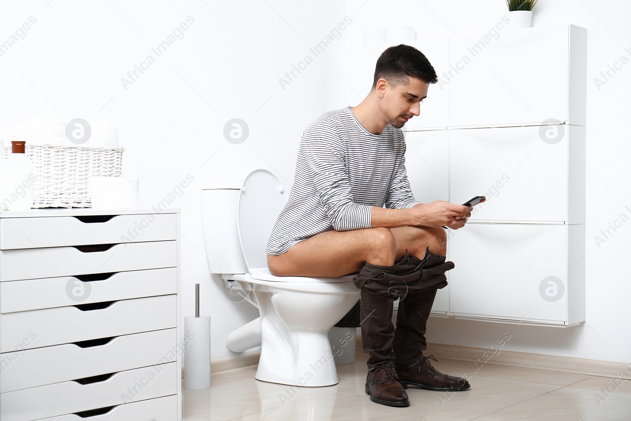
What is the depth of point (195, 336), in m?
2.092
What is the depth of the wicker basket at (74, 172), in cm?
161.1
